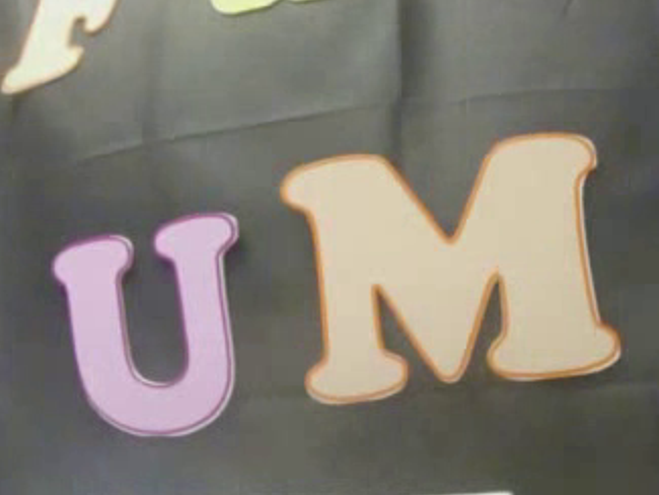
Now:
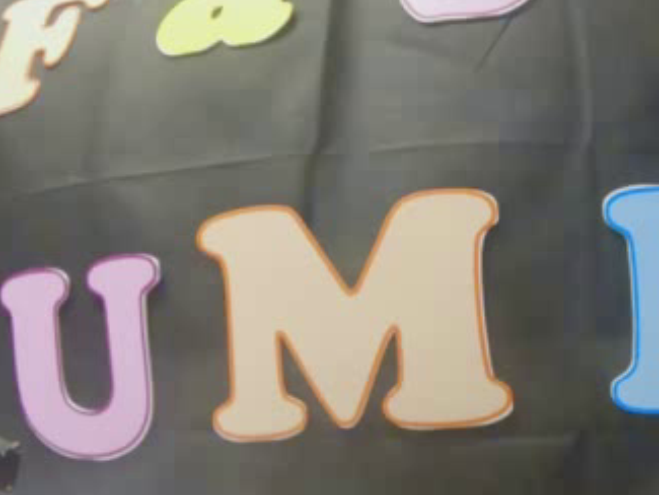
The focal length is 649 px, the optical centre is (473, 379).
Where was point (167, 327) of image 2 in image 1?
[245, 289]
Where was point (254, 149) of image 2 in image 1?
[332, 100]
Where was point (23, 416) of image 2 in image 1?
[85, 396]
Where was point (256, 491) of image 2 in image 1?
[345, 458]
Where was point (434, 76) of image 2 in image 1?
[516, 25]
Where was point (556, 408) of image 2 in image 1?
out of view
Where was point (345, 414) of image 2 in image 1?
[449, 368]
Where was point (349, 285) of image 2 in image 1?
[448, 232]
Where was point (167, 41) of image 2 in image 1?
[223, 0]
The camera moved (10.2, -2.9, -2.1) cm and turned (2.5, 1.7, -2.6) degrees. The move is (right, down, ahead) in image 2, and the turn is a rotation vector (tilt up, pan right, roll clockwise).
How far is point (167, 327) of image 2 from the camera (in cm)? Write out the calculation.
In image 1: (245, 289)
Lens distortion: too large to triangulate
Estimated depth ≈ 76.0 cm
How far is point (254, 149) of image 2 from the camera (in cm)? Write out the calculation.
In image 1: (332, 100)
Lens distortion: too large to triangulate
Estimated depth ≈ 74.9 cm
